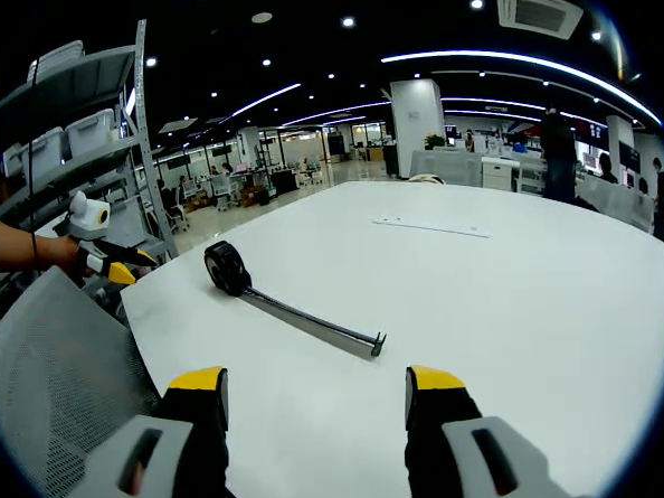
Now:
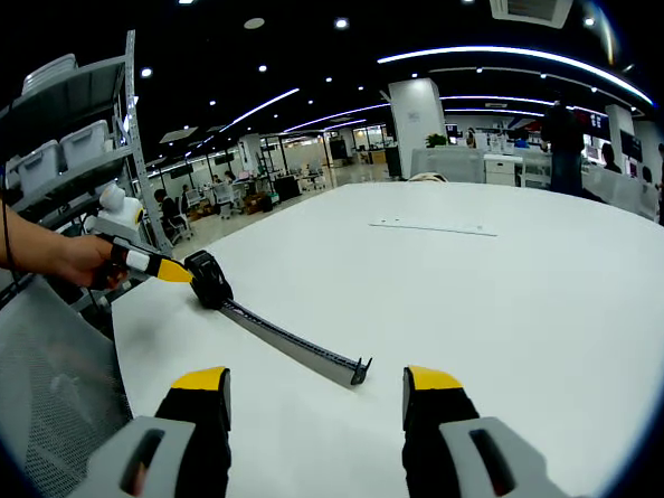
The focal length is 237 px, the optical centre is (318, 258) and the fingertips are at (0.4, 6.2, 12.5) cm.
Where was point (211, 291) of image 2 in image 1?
[232, 279]
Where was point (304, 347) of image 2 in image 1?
[324, 328]
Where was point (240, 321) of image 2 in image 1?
[263, 307]
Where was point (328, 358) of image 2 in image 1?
[346, 336]
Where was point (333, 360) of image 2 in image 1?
[352, 338]
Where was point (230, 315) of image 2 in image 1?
[252, 301]
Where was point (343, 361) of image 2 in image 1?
[360, 338]
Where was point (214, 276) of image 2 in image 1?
[236, 265]
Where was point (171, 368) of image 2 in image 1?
[192, 352]
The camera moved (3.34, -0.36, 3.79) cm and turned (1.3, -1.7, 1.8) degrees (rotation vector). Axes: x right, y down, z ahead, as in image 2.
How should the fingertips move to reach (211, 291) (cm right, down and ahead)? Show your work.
Match in image 1: (232, 279)
Lens distortion: too large to triangulate
Depth: about 32.9 cm
Right of the camera: about -16.0 cm
Down from the camera: about 5.0 cm
From the fingertips = (right, down, depth) - fingertips = (-16.0, 5.0, 32.9) - (0.4, 6.2, 12.5) = (-16.4, -1.2, 20.4) cm
Would the fingertips close on that exact spot? no
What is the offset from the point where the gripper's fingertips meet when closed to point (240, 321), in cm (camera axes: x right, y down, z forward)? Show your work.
Match in image 1: (263, 307)
Lens distortion: too large to triangulate
Depth: about 29.8 cm
Right of the camera: about -10.4 cm
Down from the camera: about 8.5 cm
From the fingertips = (right, down, depth) - fingertips = (-10.4, 8.5, 29.8) - (0.4, 6.2, 12.5) = (-10.8, 2.3, 17.3) cm
Would the fingertips close on that exact spot? no
